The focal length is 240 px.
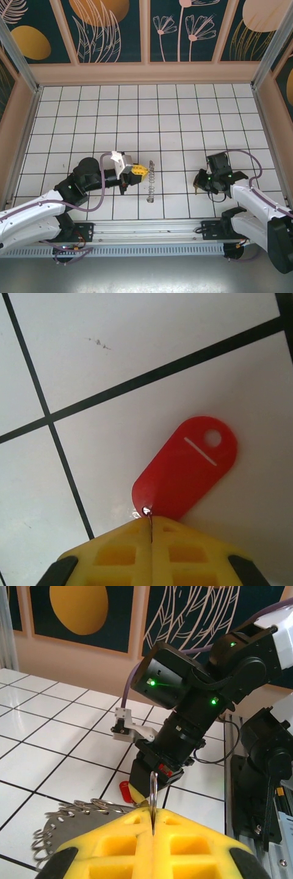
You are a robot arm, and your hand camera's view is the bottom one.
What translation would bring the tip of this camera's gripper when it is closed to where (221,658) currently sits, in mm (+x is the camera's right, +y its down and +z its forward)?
(83, -117, 177)

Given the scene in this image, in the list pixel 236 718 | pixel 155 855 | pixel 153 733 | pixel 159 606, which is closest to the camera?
pixel 155 855

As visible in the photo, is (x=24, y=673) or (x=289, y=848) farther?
(x=24, y=673)

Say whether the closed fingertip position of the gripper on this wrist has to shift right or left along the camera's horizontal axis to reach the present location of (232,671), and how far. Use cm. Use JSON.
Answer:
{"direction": "right", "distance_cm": 9.4}

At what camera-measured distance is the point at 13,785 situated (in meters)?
0.381

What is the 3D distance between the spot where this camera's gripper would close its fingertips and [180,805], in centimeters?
31.7

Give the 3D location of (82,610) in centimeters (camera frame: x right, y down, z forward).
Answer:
(-18.2, -34.4, 67.9)

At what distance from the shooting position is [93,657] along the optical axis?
2.415ft

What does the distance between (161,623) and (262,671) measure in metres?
0.448

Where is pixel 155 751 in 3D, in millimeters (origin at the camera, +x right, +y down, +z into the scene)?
(13, 26, 322)

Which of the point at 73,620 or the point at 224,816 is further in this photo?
the point at 73,620

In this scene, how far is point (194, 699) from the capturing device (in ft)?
0.970

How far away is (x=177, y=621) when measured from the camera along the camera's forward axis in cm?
63.0

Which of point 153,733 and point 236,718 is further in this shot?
point 236,718

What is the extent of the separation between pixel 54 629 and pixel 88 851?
793mm

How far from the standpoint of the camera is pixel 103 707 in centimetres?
63.8

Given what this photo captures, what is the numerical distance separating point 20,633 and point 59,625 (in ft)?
0.476

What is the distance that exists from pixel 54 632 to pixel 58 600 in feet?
0.294

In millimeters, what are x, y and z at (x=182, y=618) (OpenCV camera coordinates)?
(94, -295, 623)

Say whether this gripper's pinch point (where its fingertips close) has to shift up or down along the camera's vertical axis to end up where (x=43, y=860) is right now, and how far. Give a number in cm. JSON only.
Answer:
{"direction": "down", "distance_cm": 12.2}

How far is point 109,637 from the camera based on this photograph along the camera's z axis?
2.286 feet

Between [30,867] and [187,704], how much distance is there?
0.895ft

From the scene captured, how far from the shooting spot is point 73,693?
0.683 m

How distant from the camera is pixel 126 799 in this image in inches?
15.21

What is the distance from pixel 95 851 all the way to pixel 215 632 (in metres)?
0.652

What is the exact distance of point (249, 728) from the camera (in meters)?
0.383

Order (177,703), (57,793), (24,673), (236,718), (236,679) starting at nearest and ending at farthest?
(236,679), (177,703), (57,793), (236,718), (24,673)
